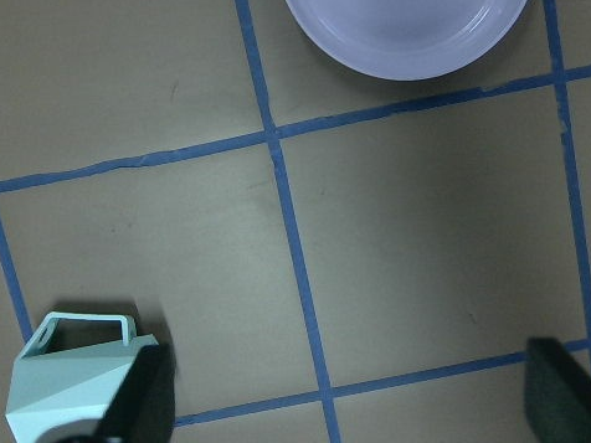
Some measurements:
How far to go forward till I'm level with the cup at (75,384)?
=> 0.260 m
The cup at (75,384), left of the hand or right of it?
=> left
